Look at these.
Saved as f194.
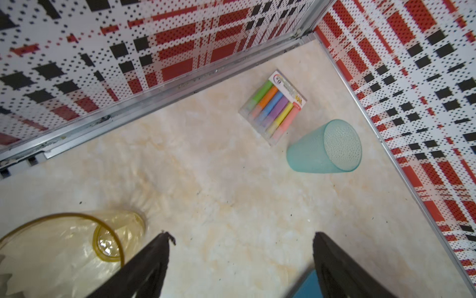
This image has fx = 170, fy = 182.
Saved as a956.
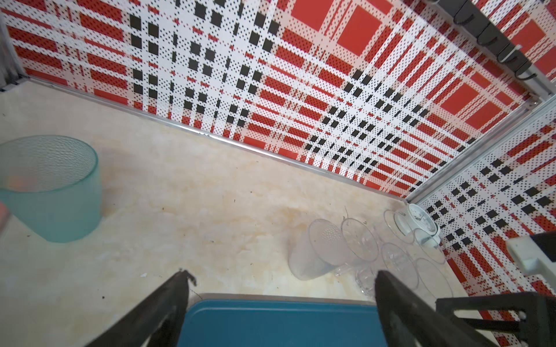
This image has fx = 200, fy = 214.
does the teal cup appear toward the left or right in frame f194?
Right
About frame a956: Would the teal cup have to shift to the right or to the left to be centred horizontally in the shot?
Right
